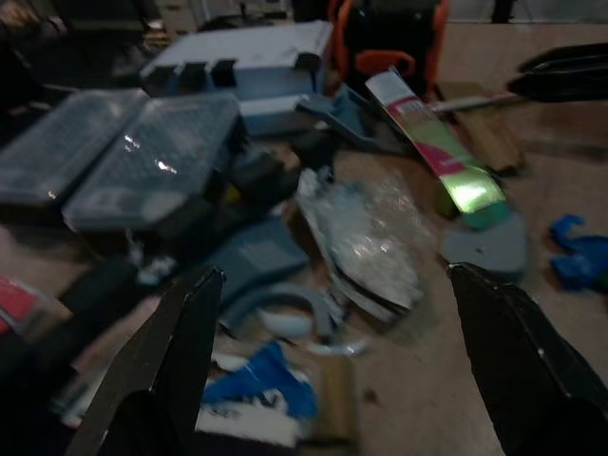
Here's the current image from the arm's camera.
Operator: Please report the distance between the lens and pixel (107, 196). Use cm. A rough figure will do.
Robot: I'd estimate 25 cm.
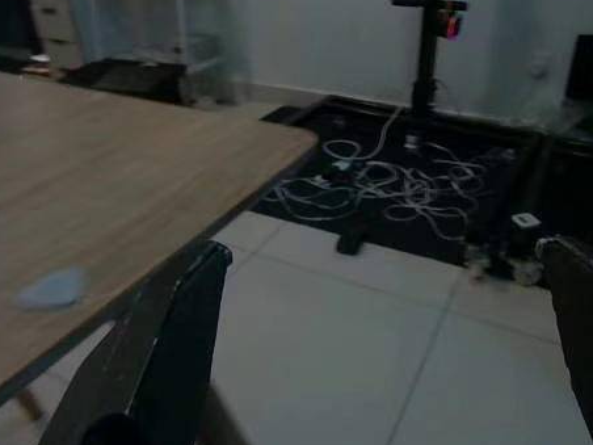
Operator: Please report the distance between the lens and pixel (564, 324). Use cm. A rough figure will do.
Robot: I'd estimate 10 cm.
